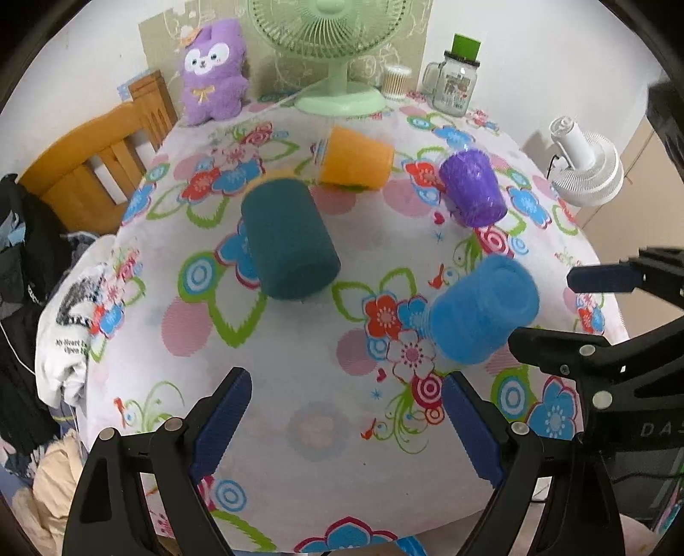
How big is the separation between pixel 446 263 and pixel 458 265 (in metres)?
0.013

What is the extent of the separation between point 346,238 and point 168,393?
0.726 feet

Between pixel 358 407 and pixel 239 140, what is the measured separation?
405mm

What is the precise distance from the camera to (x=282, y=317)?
0.216m

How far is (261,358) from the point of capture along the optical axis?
0.200m

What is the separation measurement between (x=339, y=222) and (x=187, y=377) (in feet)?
0.681

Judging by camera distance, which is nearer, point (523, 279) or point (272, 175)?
point (523, 279)

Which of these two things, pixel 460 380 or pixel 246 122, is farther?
pixel 246 122

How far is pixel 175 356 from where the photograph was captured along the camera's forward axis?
195 millimetres

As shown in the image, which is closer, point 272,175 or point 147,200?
point 272,175

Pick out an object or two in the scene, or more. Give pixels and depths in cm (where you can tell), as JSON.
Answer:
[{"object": "white fan", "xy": [586, 163]}, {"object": "green lid", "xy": [466, 48]}, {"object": "purple plush toy", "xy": [214, 73]}, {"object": "floral tablecloth", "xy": [299, 385], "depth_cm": 19.2}, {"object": "green fan", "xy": [338, 51]}, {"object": "wooden chair", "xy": [71, 191]}]

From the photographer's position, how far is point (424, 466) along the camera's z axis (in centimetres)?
16.6

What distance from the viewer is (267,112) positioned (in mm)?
384

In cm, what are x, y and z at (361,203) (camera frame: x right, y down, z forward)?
(1.9, -10.3, 27.5)

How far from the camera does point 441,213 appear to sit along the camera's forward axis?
0.275 meters

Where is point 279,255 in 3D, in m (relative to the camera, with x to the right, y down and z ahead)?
(-0.047, -0.030, 0.183)

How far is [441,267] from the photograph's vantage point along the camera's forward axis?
0.243 meters

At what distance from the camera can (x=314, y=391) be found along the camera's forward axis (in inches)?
7.51
